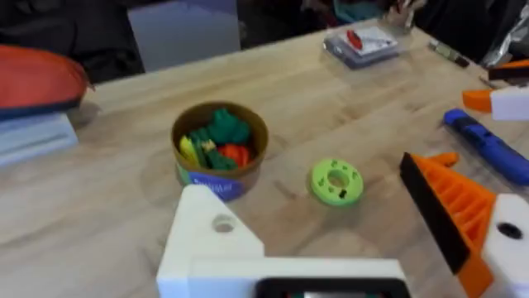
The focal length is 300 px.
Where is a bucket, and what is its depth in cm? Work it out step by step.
Location: (230, 183)
Edges: (171, 134), (261, 161)
Apparent span = √((261 - 171)² + (161 - 134)²) = 94 px
True span ≈ 12.9 cm
Distance from the camera = focal length · true span / apparent span = 300 · 12.9 / 94 = 41.2 cm
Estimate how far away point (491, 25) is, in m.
1.556
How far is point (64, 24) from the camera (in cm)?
121.1
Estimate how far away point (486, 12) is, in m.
1.499
